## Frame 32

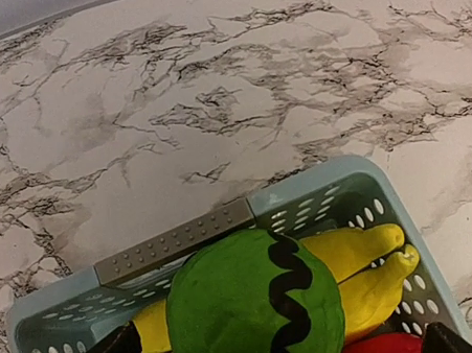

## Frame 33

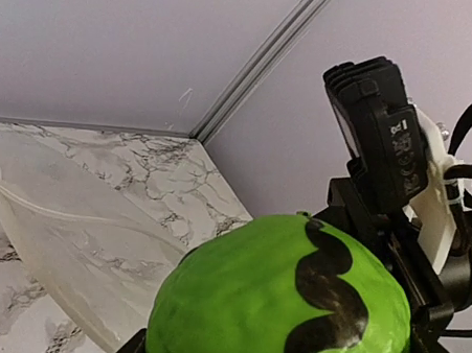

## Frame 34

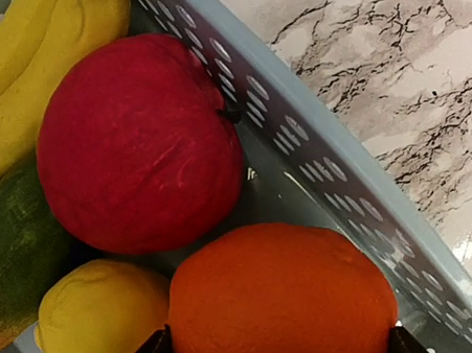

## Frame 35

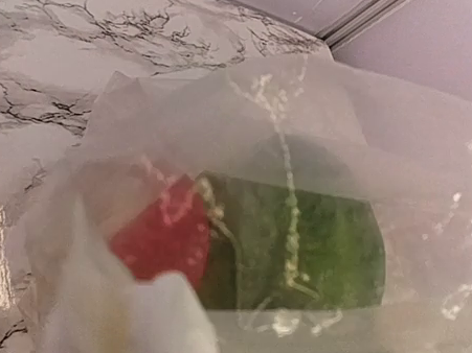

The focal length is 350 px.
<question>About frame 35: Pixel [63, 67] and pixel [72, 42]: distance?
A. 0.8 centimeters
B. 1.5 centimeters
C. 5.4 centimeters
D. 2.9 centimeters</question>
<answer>D.</answer>
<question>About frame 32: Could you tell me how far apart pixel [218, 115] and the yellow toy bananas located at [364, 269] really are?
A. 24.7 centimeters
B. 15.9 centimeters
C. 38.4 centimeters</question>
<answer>B.</answer>
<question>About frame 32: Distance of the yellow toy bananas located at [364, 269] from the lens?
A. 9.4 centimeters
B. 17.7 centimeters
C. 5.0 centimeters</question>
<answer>B.</answer>
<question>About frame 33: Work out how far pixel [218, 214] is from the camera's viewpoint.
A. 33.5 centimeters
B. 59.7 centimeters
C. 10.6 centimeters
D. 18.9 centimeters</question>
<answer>B.</answer>
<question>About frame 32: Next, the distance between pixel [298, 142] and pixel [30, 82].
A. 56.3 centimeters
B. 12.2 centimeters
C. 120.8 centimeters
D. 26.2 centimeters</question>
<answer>D.</answer>
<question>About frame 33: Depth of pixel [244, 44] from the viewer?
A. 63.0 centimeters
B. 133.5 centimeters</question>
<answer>A.</answer>
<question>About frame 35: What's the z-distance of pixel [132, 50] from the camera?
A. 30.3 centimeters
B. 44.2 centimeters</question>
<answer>A.</answer>
